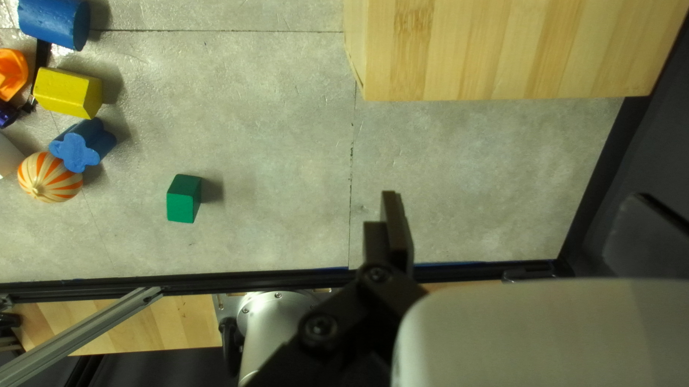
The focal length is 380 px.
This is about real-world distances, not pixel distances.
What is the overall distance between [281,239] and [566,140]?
0.37m

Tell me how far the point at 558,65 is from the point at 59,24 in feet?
1.24

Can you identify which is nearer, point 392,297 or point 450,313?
point 450,313

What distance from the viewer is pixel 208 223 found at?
472 mm

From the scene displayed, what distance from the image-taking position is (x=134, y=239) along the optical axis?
0.47 m

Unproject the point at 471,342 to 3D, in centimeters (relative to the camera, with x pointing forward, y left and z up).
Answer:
(6.9, -2.3, -2.7)

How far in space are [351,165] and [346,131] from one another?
4.3cm

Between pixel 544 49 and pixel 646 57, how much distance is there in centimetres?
6.7

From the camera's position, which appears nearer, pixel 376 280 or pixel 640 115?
pixel 376 280

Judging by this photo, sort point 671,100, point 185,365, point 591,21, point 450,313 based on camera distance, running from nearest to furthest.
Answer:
point 450,313
point 591,21
point 671,100
point 185,365

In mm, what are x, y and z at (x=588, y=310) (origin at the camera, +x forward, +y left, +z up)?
(73, -47, -22)

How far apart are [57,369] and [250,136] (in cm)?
77.2

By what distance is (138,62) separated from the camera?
0.36 m

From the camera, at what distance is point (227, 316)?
556 mm

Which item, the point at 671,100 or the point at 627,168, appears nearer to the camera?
the point at 671,100

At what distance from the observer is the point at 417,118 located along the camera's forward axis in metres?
0.42

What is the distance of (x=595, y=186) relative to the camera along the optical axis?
490 millimetres

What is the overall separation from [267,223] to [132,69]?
22.1 centimetres

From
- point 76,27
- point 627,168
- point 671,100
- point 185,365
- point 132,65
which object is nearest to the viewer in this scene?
point 76,27

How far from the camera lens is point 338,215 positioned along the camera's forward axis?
0.48 metres

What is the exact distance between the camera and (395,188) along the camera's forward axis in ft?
1.54

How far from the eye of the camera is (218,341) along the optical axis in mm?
594

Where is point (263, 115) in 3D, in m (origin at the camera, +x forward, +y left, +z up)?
(0.404, 0.084, 0.084)
